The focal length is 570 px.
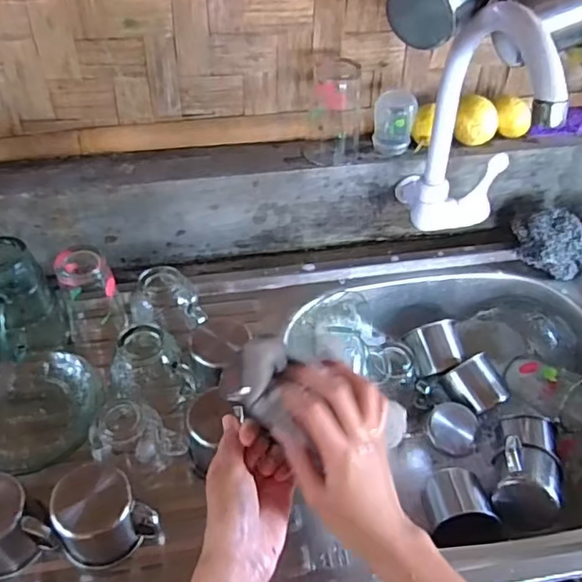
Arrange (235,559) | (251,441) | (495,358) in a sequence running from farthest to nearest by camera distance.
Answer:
(495,358), (251,441), (235,559)

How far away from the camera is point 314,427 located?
0.39 meters

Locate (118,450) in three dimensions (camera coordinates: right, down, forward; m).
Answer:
(-0.156, 0.144, 0.503)

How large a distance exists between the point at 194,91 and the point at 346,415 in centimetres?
45.8

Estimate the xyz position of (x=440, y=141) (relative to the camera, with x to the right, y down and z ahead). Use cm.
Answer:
(15.7, -15.8, 61.9)

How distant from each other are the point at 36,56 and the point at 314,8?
1.028 ft

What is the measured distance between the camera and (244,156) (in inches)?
27.47

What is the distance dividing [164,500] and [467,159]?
0.53 metres

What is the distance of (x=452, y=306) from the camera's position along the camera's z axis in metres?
0.78

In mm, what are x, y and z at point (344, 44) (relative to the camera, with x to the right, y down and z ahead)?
(61, -289, 683)

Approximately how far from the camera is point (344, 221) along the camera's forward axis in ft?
2.47

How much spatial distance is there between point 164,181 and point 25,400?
28.5cm

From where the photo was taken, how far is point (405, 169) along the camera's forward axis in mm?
711

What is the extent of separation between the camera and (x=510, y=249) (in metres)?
0.76

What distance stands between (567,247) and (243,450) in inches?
19.94

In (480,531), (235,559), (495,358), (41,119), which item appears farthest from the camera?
(495,358)

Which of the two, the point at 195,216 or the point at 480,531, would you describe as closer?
the point at 480,531

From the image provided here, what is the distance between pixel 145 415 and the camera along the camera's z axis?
0.52 metres

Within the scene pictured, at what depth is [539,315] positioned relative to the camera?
74.9 centimetres

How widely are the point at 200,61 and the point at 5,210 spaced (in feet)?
0.92

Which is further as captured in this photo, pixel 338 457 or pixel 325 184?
pixel 325 184

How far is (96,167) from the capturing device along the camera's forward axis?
0.68m
